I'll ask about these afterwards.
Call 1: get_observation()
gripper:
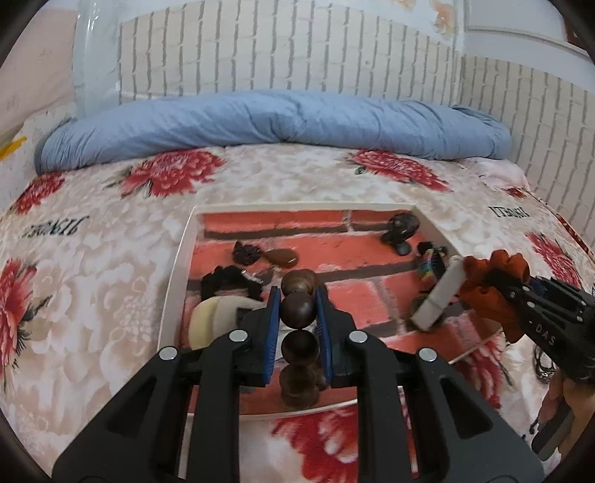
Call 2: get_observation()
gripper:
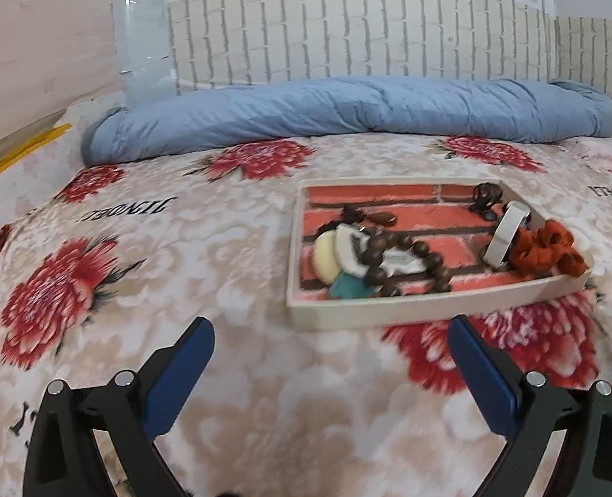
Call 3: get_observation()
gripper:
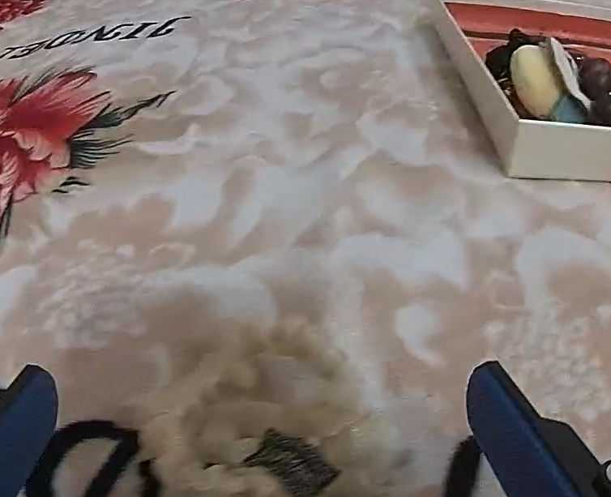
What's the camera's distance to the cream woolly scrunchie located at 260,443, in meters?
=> Depth: 0.139 m.
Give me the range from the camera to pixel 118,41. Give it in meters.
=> Roughly 0.435 m.
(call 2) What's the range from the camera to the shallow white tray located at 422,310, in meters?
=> 0.212 m or so.
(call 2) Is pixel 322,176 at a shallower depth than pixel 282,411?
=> nope
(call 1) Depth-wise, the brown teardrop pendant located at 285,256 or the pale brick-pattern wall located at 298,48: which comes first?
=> The brown teardrop pendant.
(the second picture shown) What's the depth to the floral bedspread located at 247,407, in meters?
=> Roughly 0.179 m from the viewpoint.
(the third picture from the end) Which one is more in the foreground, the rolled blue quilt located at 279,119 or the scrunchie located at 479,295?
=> Closer: the scrunchie
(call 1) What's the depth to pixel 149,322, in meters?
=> Its depth is about 0.168 m.
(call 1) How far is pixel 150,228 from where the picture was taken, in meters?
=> It's roughly 0.276 m from the lens.
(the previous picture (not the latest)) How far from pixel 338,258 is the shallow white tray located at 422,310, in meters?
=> That's roughly 0.083 m.
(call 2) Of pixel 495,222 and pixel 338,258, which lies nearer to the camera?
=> Looks like pixel 338,258.
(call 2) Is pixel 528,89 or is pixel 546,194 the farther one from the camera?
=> I think pixel 528,89.
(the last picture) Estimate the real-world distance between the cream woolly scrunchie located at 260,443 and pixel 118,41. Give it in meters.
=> Roughly 0.428 m in a straight line.
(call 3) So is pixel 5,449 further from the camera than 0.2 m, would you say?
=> nope
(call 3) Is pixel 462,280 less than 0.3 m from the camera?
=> yep
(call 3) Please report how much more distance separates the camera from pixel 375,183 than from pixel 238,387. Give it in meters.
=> Just about 0.088 m.
